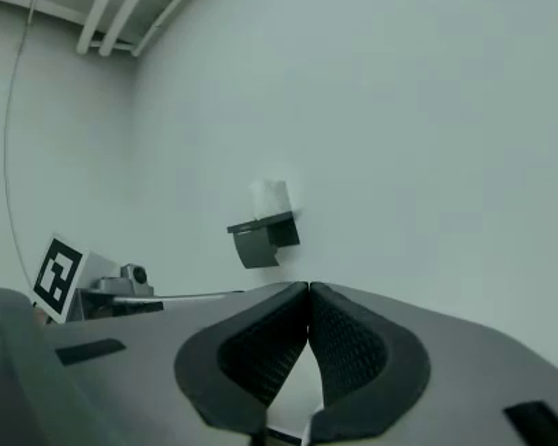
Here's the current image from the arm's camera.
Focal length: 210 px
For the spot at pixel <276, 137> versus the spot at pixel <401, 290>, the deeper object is the spot at pixel <276, 137>.
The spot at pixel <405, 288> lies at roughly eighteen inches from the camera.
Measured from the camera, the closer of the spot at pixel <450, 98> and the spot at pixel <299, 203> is the spot at pixel <450, 98>.
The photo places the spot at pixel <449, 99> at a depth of thirteen inches.
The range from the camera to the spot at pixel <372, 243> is twenty inches.
